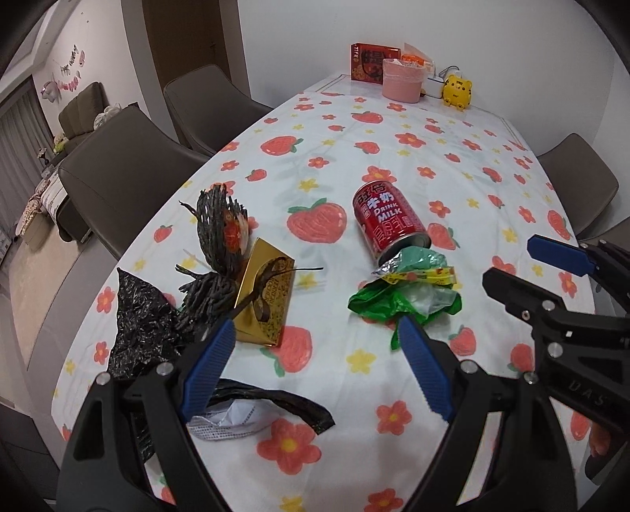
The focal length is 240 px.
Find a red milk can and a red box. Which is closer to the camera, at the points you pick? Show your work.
Red milk can: pixel (387, 219), depth ~ 23.2 cm
Red box: pixel (369, 63), depth ~ 67.8 cm
Depths: 23.2 < 67.8
Answer: red milk can
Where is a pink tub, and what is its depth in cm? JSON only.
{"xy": [403, 78], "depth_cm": 54.1}
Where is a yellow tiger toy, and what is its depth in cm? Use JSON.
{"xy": [456, 93], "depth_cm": 59.5}
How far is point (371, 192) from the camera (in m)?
0.256
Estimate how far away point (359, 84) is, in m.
0.723
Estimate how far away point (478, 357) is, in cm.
19.8
